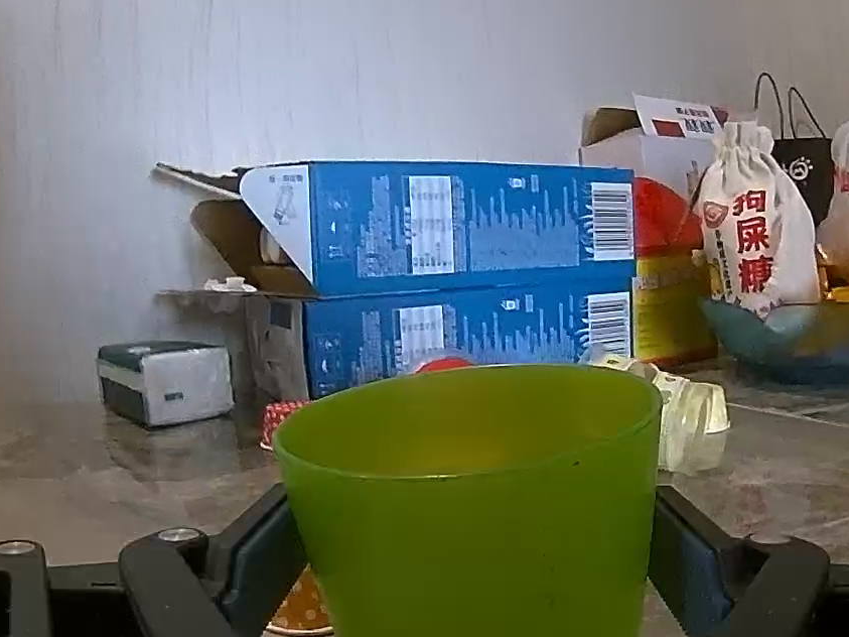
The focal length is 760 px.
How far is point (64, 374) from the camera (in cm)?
68.9
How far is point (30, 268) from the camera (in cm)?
66.6
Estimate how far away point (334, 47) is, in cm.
81.2
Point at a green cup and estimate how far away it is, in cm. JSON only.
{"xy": [468, 531], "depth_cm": 11.1}
